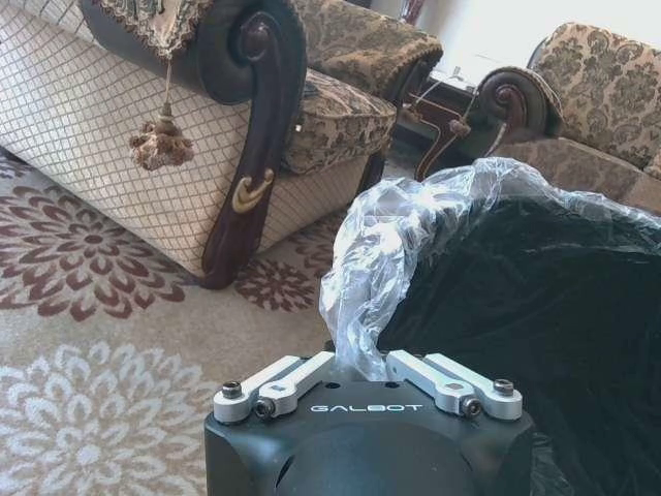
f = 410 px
Estimate, in the real 3D scene, the distance from pixel (79, 386) to pixel (46, 308). Reply in plain English. A straight line from pixel (79, 386) to pixel (46, 308) would be 21 cm long.
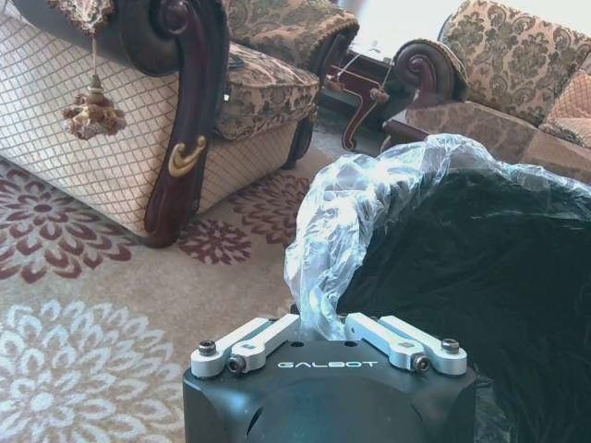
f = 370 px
Estimate, in the real 3D scene, the distance from pixel (263, 292) to pixel (564, 57). Reply in plain English. A straight line from pixel (263, 292) to pixel (564, 57) would be 215 cm long.
